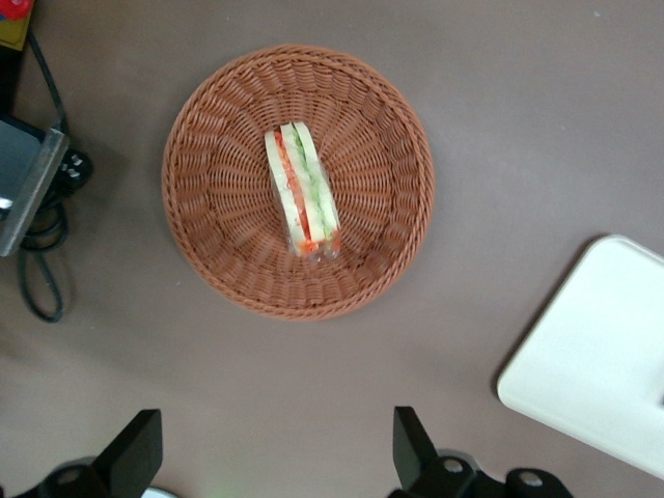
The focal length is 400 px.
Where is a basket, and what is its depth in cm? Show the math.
Location: (209, 125)
Opposite edges: (297, 46), (297, 319)
Apparent size = 319 - 46 = 273 px
True size ~ 29.0 cm
Depth = focal length * true size / apparent size = 400 * 29.0 / 273 = 42.5 cm
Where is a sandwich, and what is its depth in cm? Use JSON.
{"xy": [302, 191], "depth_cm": 38.7}
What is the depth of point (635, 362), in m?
0.54
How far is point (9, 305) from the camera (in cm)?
52.9
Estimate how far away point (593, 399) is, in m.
0.56
